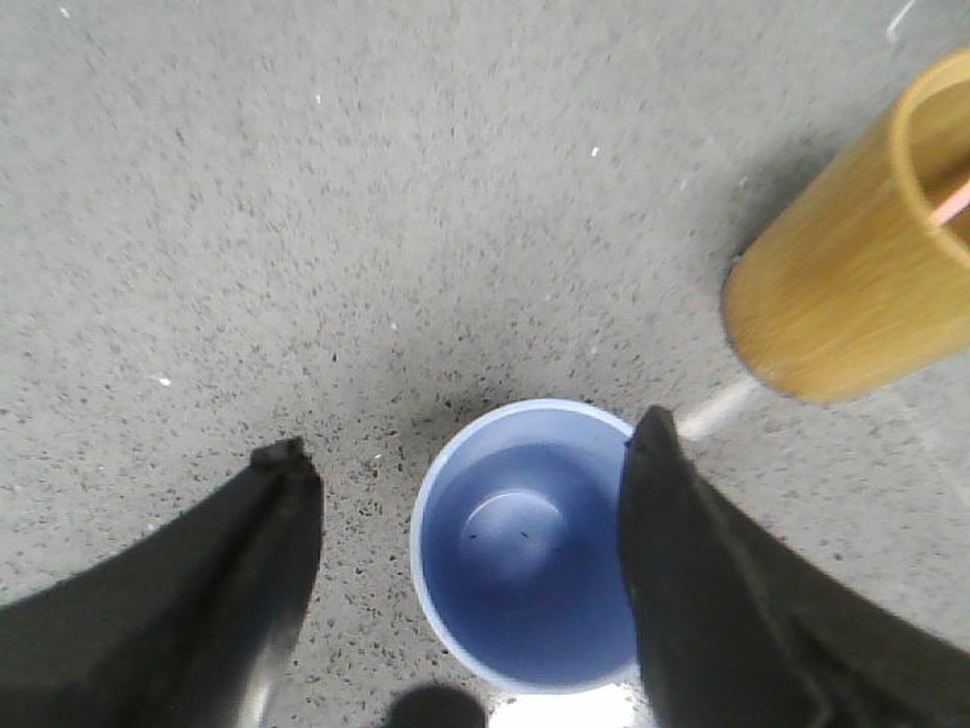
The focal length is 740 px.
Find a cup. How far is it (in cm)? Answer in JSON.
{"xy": [517, 575], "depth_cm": 29.2}
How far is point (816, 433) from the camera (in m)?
0.324
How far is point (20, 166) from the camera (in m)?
0.344
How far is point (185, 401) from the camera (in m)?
0.315
